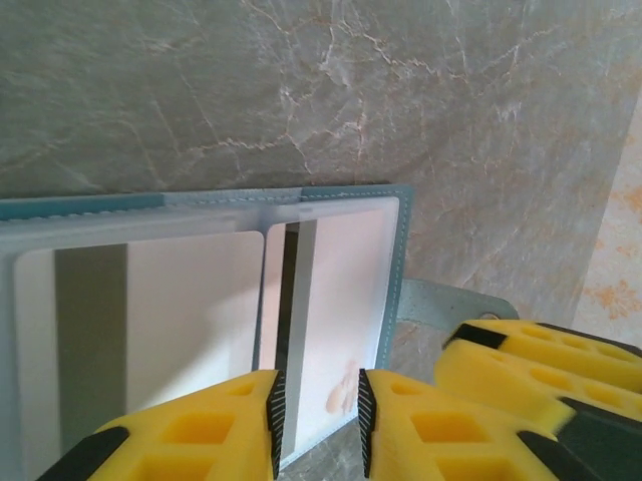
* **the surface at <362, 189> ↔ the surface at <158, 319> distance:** 8.5 cm
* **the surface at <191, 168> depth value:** 9.8 cm
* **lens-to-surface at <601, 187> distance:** 43.7 cm
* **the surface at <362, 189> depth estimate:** 14.6 cm
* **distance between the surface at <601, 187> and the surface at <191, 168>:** 48.9 cm
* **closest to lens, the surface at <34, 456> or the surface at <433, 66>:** the surface at <34, 456>
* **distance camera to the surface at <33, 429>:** 7.9 cm
